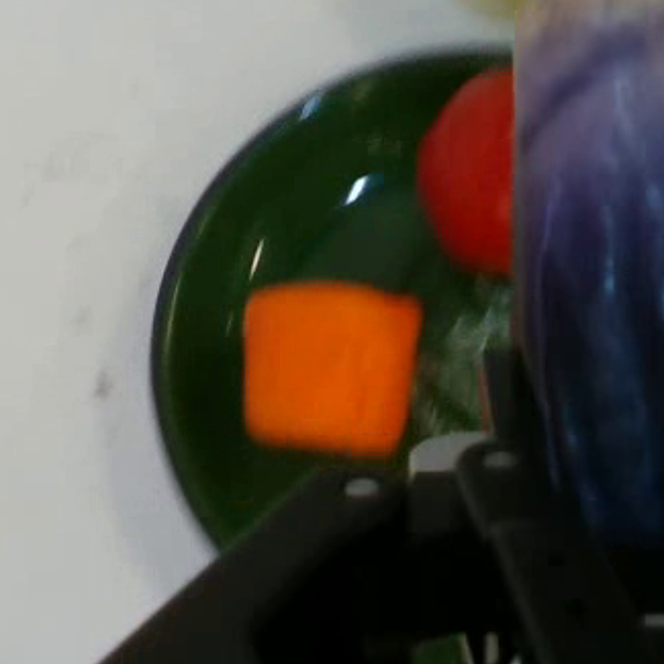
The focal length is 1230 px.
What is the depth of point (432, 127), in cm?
43.1
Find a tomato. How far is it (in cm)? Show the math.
Pixel: (462, 160)
Opposite edges: (464, 264), (466, 82)
Apparent size = sqrt((466 - 464)^2 + (264 - 82)^2) = 182 px
True size ≈ 6.3 cm
Distance = focal length * true size / apparent size = 1230 * 6.3 / 182 = 42.6 cm
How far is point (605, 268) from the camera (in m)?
0.152
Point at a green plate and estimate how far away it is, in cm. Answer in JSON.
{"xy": [313, 201], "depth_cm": 46.1}
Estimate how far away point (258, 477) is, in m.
0.421
